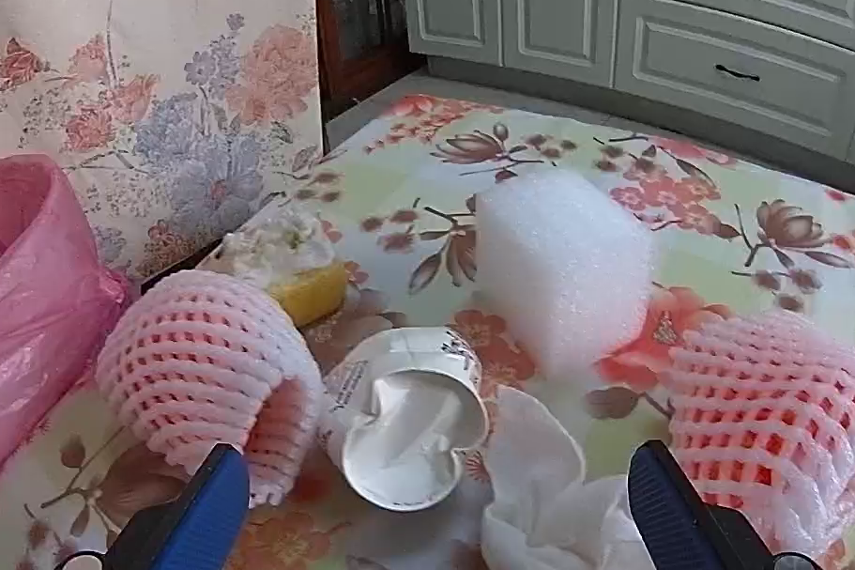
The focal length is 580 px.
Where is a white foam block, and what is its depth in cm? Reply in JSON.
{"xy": [563, 257], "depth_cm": 21.6}
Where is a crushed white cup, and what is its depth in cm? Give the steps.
Pixel: (401, 414)
Edges: (318, 431), (485, 409)
Apparent size = √((485 - 318)² + (431 - 409)²) = 168 px
Physical size ≈ 5.7 cm
Distance = focal length · physical size / apparent size = 580 · 5.7 / 168 = 19.7 cm
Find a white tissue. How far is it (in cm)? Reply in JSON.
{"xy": [563, 546], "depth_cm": 15.9}
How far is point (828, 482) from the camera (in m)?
0.125
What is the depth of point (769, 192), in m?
0.336
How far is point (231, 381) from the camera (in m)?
0.178
